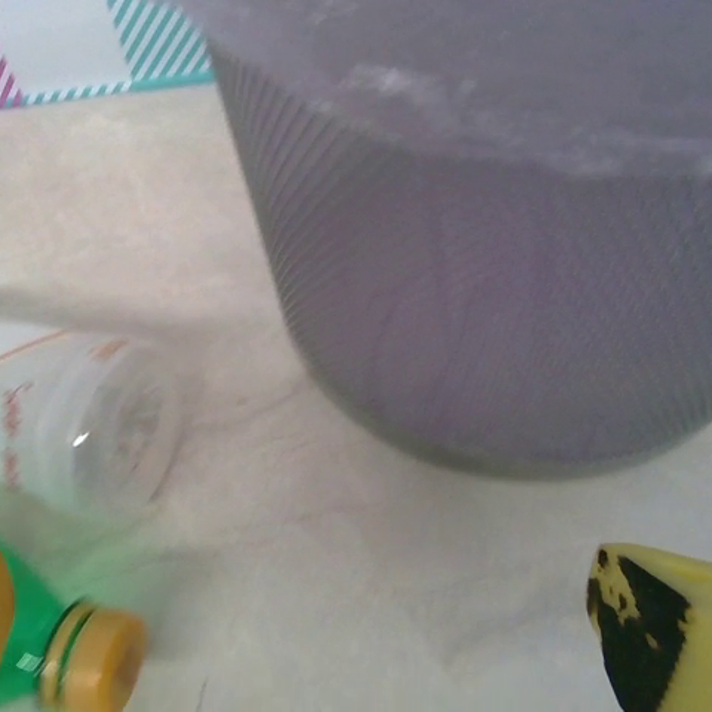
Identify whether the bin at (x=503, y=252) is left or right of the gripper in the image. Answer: Right.
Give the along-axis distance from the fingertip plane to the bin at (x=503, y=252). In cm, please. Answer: 4.8 cm.
